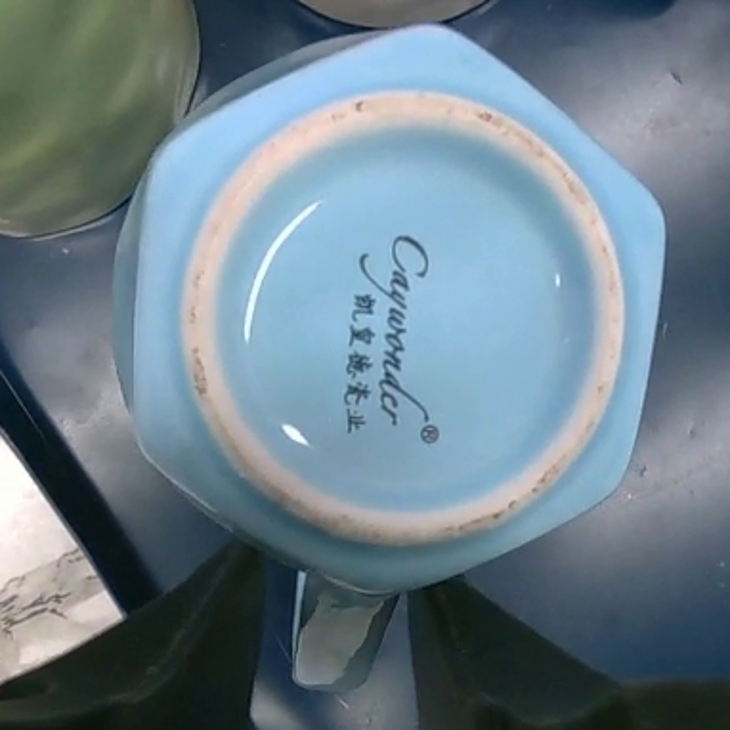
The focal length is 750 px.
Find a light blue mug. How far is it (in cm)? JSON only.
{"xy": [388, 274], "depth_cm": 8.5}
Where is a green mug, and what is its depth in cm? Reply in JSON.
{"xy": [6, 111], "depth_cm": 11.0}
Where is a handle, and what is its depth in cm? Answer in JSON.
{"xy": [337, 620], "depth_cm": 13.0}
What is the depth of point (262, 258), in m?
0.082
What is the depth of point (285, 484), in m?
0.084
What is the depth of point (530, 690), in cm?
7.3
